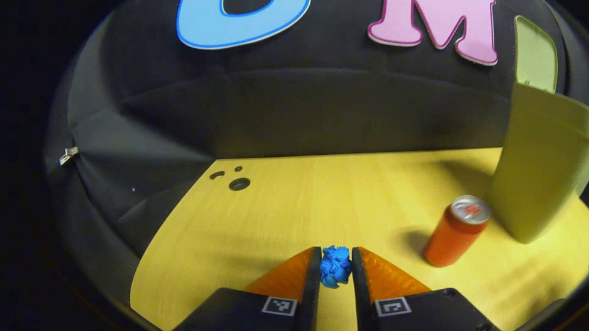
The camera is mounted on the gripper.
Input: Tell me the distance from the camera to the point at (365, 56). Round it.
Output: Somewhere near 31 centimetres.
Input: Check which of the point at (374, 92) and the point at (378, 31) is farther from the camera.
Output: The point at (374, 92) is the farther one.
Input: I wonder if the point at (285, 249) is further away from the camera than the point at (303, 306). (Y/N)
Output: Y
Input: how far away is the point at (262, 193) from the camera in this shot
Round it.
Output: 42 centimetres, roughly.
